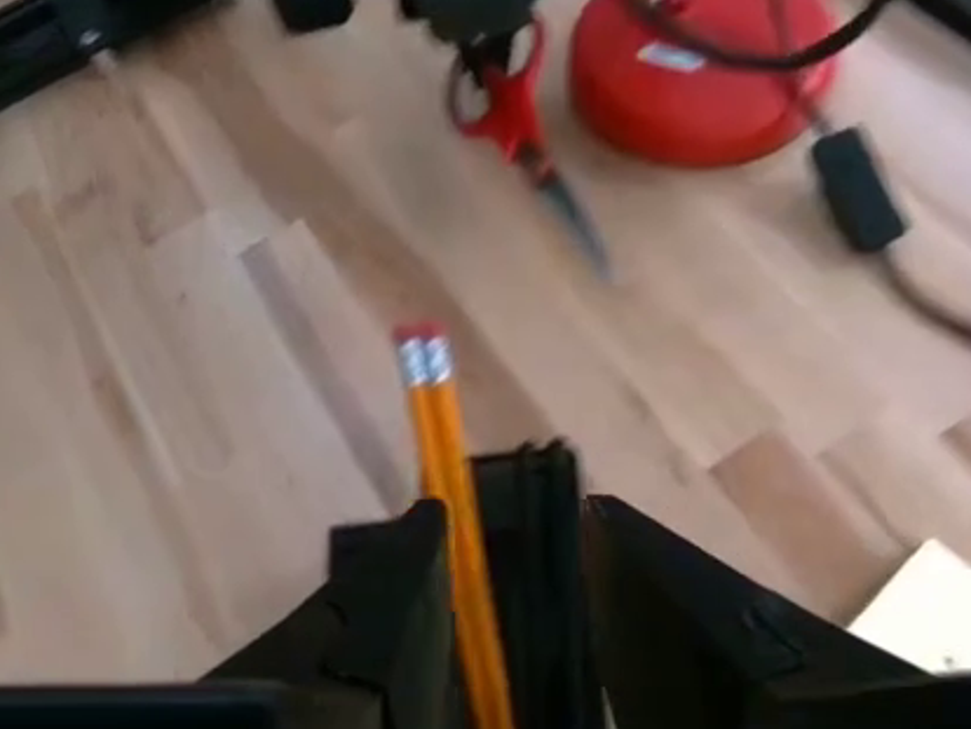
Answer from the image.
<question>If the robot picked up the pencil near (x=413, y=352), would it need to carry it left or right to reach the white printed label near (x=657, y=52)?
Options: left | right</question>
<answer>right</answer>
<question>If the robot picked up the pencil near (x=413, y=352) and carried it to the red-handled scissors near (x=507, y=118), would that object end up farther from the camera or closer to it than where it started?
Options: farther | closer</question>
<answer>farther</answer>
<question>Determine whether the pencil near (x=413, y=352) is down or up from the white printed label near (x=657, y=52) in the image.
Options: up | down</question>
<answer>down</answer>
